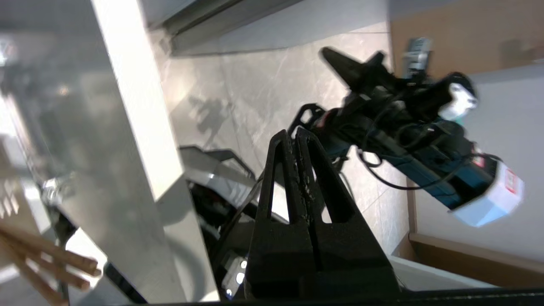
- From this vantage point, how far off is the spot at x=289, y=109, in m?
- I'd say 1.370 metres.
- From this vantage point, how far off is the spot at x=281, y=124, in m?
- I'd say 1.342 metres.
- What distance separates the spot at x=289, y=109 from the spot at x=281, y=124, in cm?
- They're about 9.4 centimetres apart.
